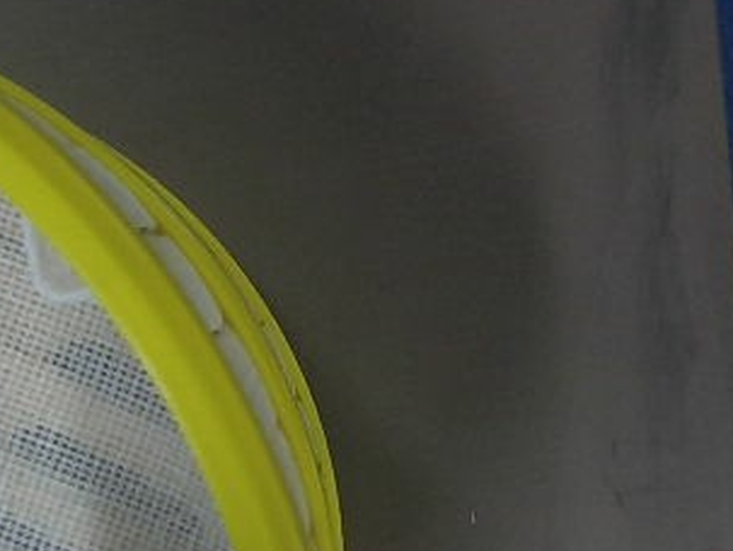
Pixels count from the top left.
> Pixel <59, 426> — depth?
Approx. 15.6cm
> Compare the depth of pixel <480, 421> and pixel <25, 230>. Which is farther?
Pixel <480, 421>
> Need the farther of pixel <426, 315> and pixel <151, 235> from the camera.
Pixel <426, 315>
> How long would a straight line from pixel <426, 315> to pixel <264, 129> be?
Approx. 5.5cm
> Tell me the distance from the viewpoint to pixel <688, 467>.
Approx. 25.7cm
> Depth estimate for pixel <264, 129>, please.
Approx. 25.1cm
